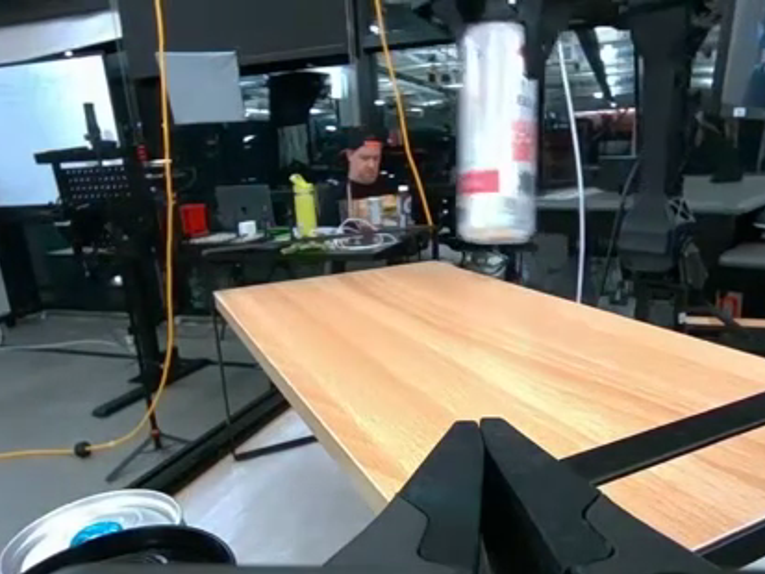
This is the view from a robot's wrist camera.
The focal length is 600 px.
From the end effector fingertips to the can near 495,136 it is 14 inches.
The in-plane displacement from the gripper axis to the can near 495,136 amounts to 2 inches right and 2 inches up.
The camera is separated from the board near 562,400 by 9 inches.
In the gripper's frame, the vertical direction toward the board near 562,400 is down.
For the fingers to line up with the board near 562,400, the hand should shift 2 inches right.
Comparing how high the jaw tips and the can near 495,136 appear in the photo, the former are lower.
